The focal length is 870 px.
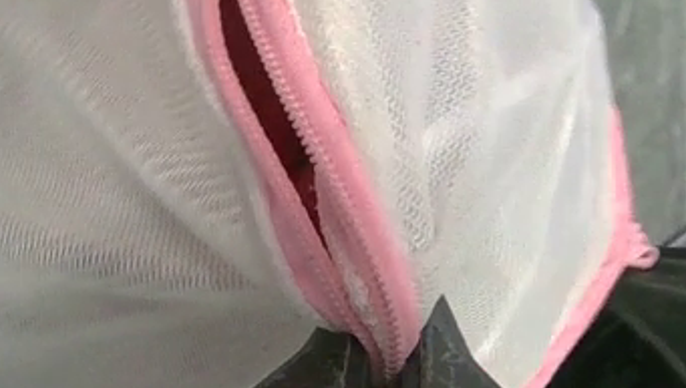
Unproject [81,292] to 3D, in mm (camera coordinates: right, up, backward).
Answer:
(-42, -16, -148)

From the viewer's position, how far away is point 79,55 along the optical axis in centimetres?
14.0

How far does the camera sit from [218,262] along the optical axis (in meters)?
0.135

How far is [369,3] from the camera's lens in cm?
12.7

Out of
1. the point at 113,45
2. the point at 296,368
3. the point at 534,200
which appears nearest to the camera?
the point at 296,368

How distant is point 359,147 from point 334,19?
18 millimetres

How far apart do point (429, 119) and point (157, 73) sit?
0.041 m

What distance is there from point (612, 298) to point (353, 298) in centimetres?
13.5

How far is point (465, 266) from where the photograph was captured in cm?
14.3

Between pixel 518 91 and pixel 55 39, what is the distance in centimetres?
7.9

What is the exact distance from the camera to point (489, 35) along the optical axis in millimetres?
152

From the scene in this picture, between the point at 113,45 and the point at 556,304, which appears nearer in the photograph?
the point at 113,45

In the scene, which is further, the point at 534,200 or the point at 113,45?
the point at 534,200

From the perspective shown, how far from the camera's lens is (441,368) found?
0.100 m

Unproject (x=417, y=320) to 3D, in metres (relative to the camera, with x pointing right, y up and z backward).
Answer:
(0.010, -0.017, -0.118)

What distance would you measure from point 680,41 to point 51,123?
19.17 inches

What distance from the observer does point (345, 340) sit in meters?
0.112

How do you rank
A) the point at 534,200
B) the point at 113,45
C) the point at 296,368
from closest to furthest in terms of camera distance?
the point at 296,368, the point at 113,45, the point at 534,200

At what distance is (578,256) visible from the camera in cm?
18.9

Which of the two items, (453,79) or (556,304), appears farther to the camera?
(556,304)

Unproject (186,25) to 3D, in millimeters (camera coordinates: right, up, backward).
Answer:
(-22, 24, -124)

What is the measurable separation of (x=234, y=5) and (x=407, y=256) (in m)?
0.043

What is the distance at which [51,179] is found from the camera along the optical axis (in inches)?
5.74
